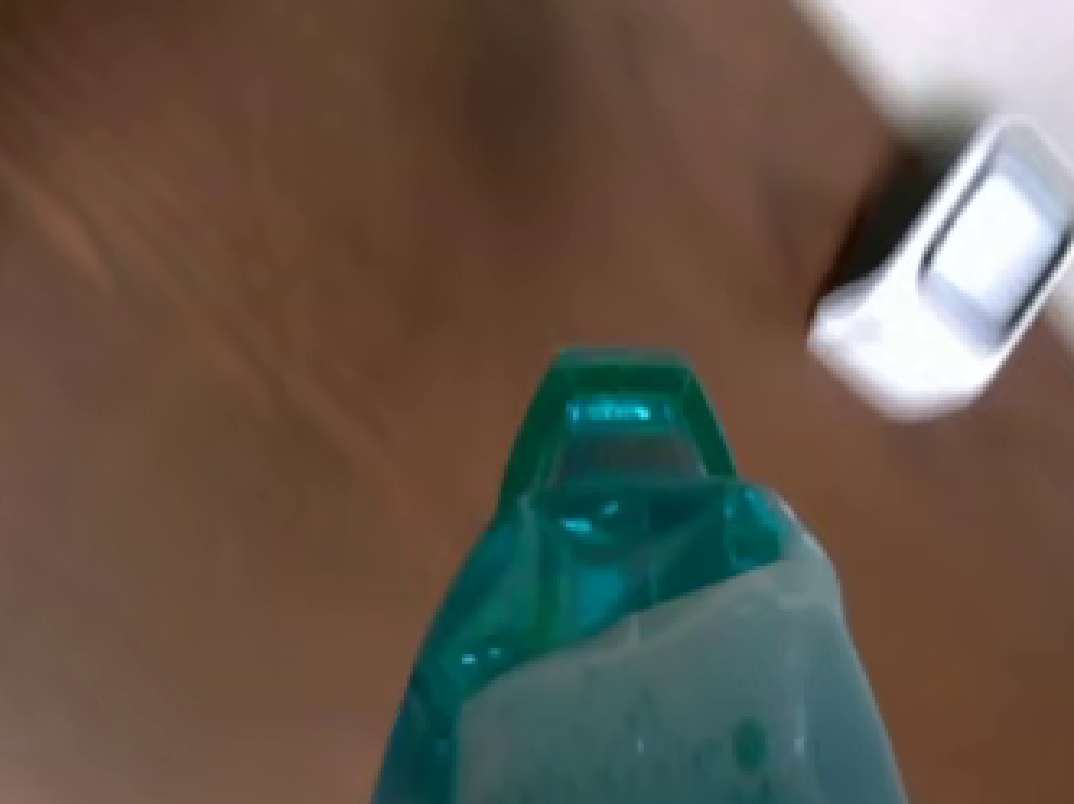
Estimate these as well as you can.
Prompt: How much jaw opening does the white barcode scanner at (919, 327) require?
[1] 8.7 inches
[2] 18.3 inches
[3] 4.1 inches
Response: [3]

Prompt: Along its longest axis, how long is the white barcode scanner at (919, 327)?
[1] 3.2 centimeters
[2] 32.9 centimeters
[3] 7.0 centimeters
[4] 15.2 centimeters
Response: [4]

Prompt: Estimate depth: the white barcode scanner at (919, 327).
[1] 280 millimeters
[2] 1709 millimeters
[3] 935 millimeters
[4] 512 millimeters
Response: [4]

